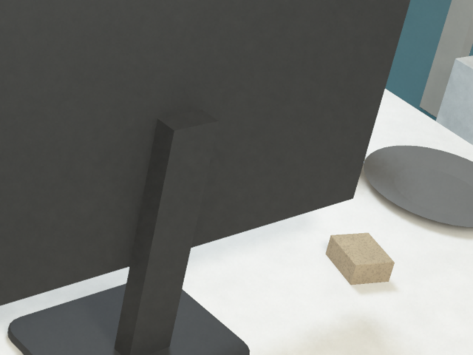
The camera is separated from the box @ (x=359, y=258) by 1.46 m.
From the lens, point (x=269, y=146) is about 1.25 m away.
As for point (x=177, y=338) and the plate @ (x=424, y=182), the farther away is the plate @ (x=424, y=182).
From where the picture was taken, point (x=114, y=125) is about 1.08 m away.
